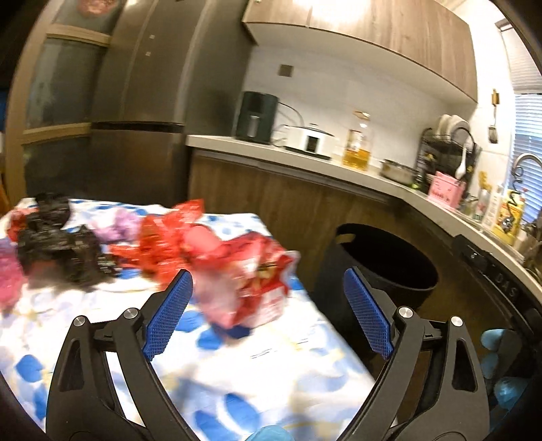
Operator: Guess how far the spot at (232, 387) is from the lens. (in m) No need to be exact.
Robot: 0.14 meters
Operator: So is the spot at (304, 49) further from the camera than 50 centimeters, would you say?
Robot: yes
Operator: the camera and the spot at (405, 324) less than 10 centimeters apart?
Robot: yes
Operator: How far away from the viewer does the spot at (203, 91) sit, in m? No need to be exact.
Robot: 0.81 meters
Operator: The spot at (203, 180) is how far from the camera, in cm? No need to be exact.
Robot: 90 centimeters
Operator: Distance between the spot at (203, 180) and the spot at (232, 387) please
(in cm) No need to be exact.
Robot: 87 centimeters
